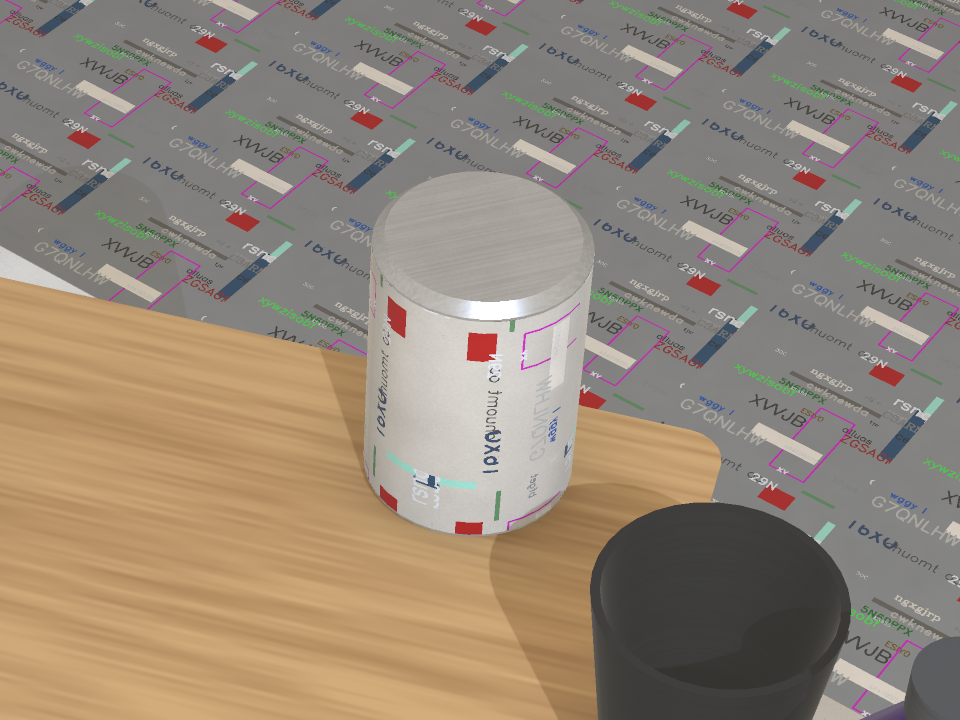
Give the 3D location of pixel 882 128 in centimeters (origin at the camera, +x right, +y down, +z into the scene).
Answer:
(37.1, -21.3, 266.4)

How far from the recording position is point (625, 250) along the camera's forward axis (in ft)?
8.267

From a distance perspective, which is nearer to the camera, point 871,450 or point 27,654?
point 27,654

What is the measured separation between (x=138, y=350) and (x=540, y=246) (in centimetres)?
18.8

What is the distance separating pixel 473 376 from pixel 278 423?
11.8 cm

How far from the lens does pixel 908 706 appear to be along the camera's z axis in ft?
2.477

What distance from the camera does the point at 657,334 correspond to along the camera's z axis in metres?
2.443

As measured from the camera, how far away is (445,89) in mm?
2671

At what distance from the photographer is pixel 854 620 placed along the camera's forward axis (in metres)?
2.219

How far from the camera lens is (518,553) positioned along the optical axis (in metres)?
1.002

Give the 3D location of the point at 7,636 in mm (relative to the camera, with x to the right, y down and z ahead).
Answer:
(-157, 92, 962)

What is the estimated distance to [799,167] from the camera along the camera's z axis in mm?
2616

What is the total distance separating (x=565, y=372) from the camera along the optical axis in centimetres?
96.8

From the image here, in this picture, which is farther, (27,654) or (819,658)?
(27,654)

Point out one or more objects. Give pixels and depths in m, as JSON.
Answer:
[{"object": "can", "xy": [475, 351], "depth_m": 0.941}]

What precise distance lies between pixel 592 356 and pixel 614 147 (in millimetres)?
280

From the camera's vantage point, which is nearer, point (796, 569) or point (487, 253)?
point (796, 569)

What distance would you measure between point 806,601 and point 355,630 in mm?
166
